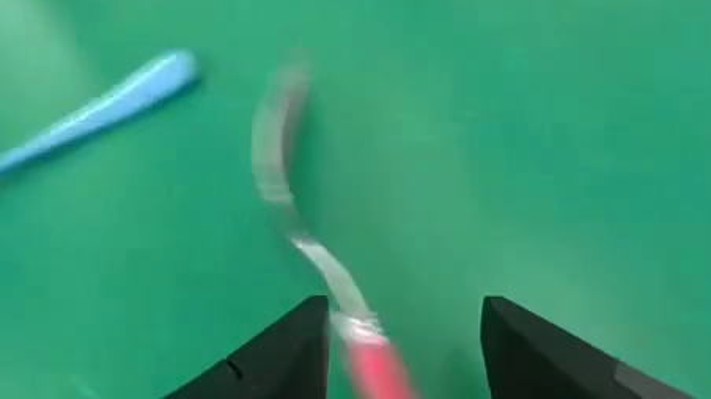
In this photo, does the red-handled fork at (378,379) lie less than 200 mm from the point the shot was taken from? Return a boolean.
true
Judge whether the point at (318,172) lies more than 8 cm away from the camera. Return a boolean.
true
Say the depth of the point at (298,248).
Somewhere near 14.8 cm.
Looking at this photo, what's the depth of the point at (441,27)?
18.2 cm.
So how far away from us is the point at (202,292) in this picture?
The depth is 14.7 cm.
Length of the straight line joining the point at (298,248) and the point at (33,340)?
Best guess: 8.3 cm.
